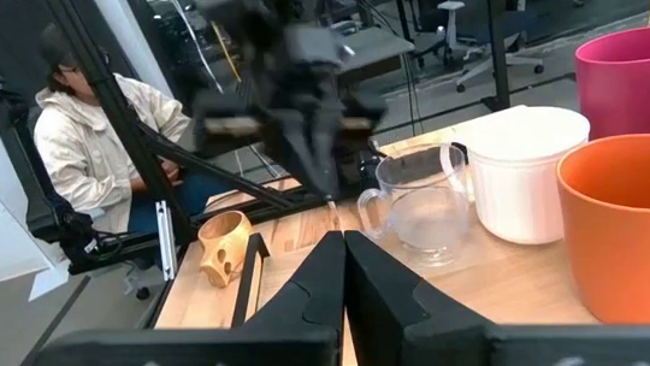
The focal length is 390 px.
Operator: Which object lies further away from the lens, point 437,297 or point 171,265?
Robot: Point 171,265.
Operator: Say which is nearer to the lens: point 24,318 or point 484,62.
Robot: Point 24,318.
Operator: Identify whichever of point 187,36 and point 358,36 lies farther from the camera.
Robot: Point 187,36.
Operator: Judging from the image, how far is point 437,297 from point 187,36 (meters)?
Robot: 3.91 m.
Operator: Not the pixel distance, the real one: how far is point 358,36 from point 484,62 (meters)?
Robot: 2.52 m.
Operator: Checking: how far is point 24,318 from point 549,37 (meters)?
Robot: 4.87 m.
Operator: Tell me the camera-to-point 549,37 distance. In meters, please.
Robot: 3.68 m.
